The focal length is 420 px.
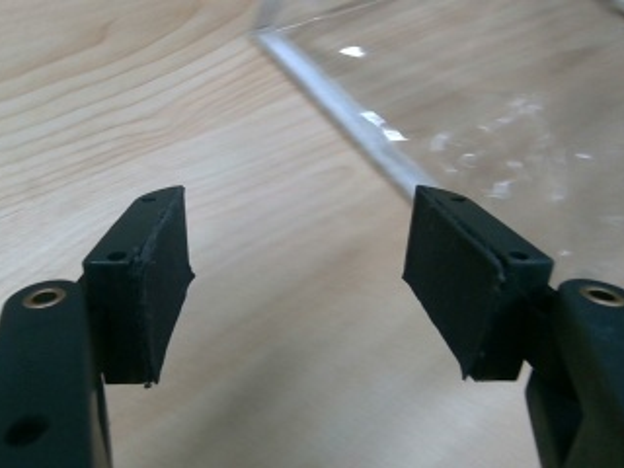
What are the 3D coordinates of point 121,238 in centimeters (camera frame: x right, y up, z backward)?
(-3.7, -0.1, -8.0)

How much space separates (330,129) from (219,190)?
0.064 m

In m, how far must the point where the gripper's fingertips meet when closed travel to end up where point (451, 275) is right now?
0.040

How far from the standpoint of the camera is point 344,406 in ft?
0.468

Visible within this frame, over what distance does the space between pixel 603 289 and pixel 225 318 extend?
11.0 cm

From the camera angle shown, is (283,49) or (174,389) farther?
(283,49)

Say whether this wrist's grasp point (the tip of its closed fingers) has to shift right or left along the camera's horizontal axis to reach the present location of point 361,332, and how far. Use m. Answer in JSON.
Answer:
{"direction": "right", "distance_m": 0.023}

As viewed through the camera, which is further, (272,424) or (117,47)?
(117,47)

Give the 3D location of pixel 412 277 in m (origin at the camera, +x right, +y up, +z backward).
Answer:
(0.027, -0.012, -0.119)

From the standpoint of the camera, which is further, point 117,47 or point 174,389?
point 117,47

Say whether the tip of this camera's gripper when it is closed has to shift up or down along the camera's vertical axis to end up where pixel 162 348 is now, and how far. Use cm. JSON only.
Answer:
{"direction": "down", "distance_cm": 2.9}

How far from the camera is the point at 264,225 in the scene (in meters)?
0.170

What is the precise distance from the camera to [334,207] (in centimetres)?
18.2

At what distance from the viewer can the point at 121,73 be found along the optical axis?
193 mm

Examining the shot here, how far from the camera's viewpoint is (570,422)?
0.227ft

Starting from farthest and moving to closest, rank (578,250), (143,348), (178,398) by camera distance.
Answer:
1. (578,250)
2. (178,398)
3. (143,348)

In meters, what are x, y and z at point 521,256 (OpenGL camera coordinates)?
(0.039, -0.004, -0.082)

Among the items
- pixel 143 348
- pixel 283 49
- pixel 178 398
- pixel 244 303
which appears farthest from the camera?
pixel 283 49

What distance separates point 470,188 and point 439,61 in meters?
0.088

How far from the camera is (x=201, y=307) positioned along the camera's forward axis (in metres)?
0.149

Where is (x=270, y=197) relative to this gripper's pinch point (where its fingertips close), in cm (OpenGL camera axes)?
(-1.3, 1.1, -7.0)

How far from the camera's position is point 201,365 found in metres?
0.139

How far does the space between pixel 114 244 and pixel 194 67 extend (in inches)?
6.02

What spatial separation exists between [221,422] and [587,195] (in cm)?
20.0

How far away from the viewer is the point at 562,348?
0.071 m

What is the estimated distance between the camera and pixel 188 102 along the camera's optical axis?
193 mm

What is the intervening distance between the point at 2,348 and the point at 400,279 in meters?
0.139
